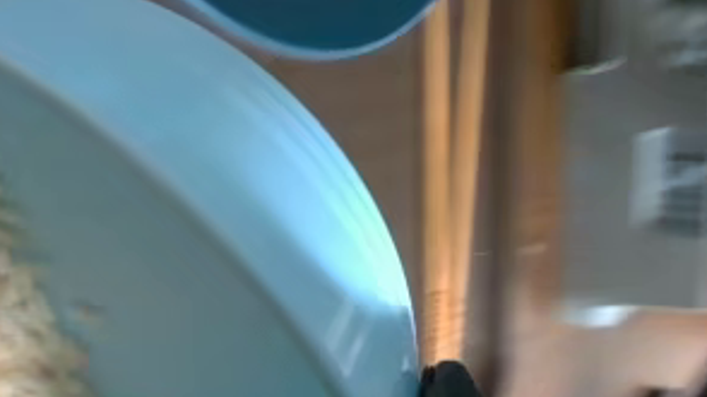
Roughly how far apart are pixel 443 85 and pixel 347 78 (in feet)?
0.245

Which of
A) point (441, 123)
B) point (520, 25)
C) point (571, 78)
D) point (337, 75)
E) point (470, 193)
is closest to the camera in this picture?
point (337, 75)

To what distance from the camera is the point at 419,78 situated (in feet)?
1.197

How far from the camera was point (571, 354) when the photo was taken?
0.556 meters

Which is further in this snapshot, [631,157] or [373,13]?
[631,157]

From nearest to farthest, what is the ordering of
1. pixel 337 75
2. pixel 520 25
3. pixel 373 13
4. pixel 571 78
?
pixel 373 13 → pixel 337 75 → pixel 520 25 → pixel 571 78

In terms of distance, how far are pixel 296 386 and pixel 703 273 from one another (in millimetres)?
393

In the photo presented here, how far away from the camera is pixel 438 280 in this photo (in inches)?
15.55

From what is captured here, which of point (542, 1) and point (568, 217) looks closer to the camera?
point (542, 1)

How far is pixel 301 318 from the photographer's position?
7.0 cm

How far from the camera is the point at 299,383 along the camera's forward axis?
0.404 feet

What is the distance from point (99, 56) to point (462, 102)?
0.333 m

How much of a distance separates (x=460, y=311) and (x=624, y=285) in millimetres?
130

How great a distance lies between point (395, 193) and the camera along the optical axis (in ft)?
1.185

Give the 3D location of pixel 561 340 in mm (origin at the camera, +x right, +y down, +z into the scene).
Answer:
(143, 96, 537)

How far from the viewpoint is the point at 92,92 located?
0.229 feet

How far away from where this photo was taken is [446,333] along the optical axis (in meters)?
0.405

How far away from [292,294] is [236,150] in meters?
0.017

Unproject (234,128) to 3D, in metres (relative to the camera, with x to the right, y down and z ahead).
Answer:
(-0.012, -0.008, 0.083)

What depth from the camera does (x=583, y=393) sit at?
1.904 ft

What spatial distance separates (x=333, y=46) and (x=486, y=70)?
186mm

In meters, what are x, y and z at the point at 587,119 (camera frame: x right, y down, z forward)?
(0.147, -0.050, 0.480)
